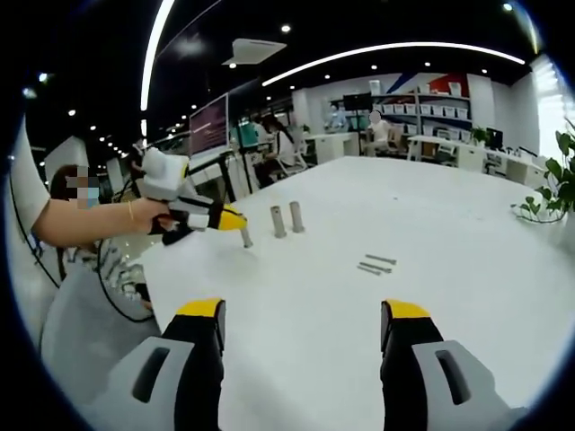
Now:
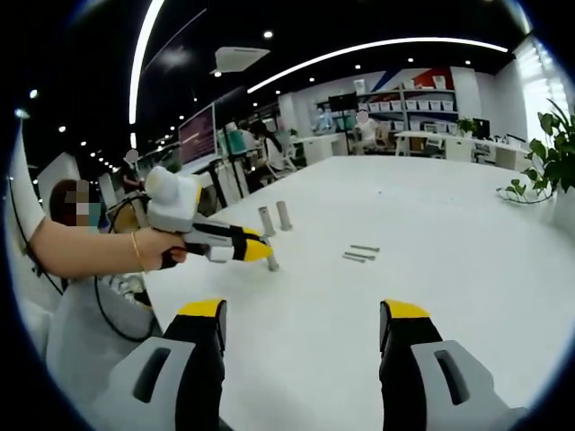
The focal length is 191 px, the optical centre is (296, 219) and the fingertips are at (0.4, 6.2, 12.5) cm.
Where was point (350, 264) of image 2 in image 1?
[364, 275]
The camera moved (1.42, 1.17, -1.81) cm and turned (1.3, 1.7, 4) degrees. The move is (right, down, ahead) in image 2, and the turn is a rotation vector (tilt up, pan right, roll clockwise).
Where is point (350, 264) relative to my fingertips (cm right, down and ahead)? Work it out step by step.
In image 1: (364, 275)
Lens distortion: too large to triangulate
Depth by eye: about 28.3 cm
Right of the camera: about 8.2 cm
Down from the camera: about 7.0 cm
Offset = (right, down, depth) - fingertips = (8.2, 7.0, 28.3) - (0.4, 6.2, 12.5) = (7.8, 0.8, 15.8) cm
If I closed now, would that point be between the fingertips? no
